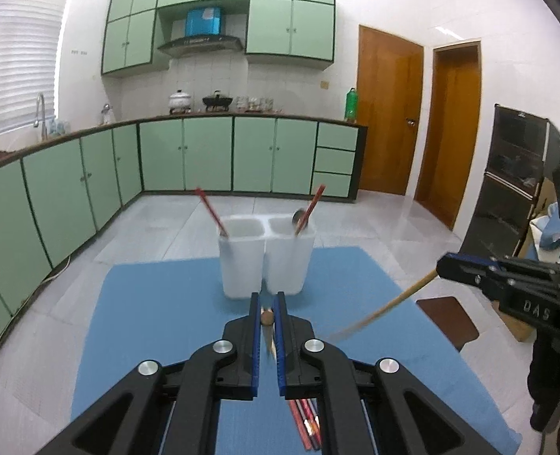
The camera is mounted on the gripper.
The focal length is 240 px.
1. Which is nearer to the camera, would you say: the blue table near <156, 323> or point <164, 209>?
Looks like the blue table near <156, 323>.
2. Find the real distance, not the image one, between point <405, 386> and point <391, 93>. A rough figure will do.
10 feet or so.
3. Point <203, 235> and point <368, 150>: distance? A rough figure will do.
Somewhere around 7 feet.
